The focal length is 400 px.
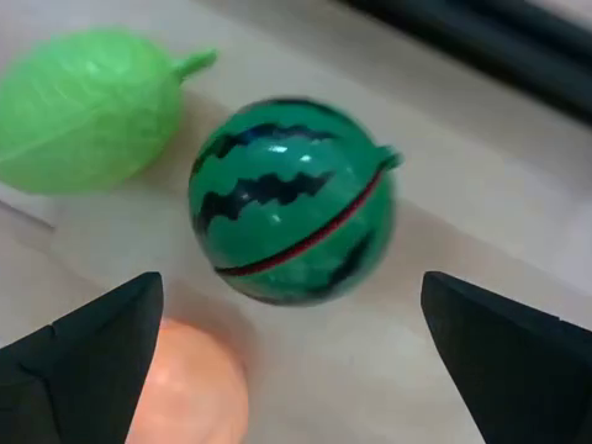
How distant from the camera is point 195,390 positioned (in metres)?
0.127

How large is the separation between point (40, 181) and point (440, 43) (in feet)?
0.478

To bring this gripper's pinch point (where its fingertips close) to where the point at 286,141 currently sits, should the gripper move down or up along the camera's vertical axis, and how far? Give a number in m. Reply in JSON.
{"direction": "up", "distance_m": 0.038}

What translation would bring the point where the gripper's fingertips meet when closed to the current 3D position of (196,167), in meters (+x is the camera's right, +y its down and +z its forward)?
(-0.030, -0.034, 0.001)

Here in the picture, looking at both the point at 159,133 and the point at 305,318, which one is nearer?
the point at 159,133

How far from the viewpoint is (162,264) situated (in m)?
0.160

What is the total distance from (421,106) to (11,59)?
162 millimetres

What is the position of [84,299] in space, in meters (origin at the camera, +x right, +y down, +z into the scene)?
(-0.089, 0.032, 0.162)

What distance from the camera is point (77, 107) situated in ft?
0.370

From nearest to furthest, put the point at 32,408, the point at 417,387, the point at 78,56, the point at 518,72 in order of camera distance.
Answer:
the point at 32,408
the point at 78,56
the point at 518,72
the point at 417,387

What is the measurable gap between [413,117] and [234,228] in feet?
0.290

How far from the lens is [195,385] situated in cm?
12.7

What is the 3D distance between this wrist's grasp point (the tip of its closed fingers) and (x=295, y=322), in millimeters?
57

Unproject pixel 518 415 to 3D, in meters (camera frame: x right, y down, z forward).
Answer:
(0.042, 0.036, 0.078)

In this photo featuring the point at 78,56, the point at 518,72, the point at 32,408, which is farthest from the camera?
the point at 518,72

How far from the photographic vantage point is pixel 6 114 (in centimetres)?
11.5

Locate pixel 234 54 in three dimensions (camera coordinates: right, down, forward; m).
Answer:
(-0.023, -0.064, 0.151)

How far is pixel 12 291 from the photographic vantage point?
0.532 feet

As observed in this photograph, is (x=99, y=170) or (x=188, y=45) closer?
(x=99, y=170)

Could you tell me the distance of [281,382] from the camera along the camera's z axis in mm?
164

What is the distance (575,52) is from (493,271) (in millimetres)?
79

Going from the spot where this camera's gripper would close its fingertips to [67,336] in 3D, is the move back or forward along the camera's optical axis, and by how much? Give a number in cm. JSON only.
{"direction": "back", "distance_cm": 4.4}

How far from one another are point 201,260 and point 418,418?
0.108 metres

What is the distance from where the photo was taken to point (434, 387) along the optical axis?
16.4cm

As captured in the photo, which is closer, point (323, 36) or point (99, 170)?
point (99, 170)

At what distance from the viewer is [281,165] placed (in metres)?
0.097

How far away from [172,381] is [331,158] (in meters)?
0.086
